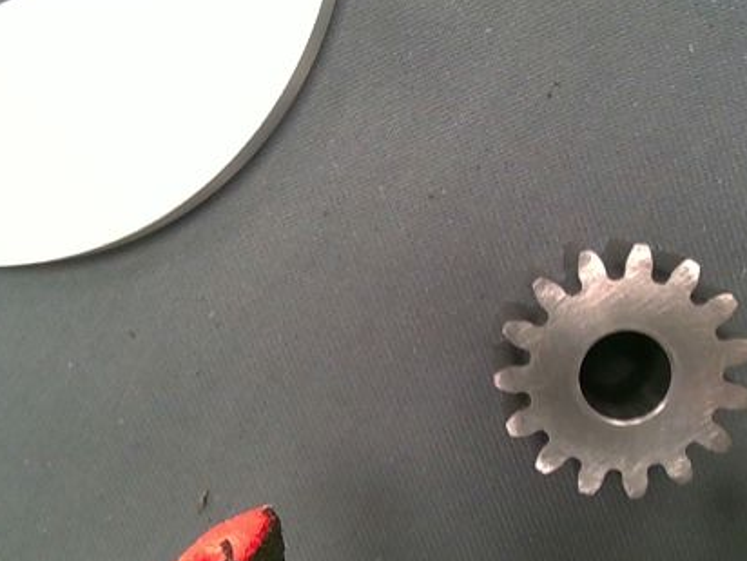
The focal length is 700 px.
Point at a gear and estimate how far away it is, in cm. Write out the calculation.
Location: (622, 380)
Edges: (618, 471), (633, 248)
Size in the image = √((633 - 618)² + (471 - 248)²) = 224 px
Real size ≈ 3.7 cm
Distance = focal length × real size / size in the image = 700 × 3.7 / 224 = 11.6 cm
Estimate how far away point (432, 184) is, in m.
0.134
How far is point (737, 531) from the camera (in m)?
0.145
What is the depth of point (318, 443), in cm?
14.3
